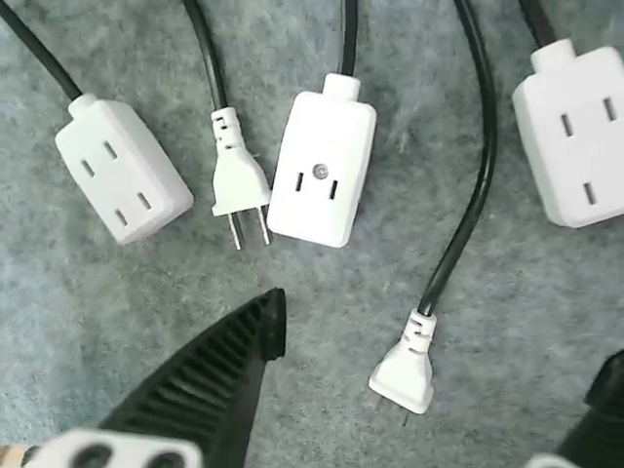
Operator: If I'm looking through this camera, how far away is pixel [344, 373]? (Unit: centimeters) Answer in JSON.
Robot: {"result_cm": 19.0}
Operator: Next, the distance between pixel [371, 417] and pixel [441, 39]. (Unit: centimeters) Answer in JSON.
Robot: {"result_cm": 15.4}
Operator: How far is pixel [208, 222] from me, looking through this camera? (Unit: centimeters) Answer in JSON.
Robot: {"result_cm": 18.6}
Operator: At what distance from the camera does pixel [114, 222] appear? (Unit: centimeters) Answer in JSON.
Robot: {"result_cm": 17.7}
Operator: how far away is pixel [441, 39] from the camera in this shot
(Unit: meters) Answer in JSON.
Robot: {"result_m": 0.153}
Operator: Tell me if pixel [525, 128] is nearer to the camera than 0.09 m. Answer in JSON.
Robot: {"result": false}
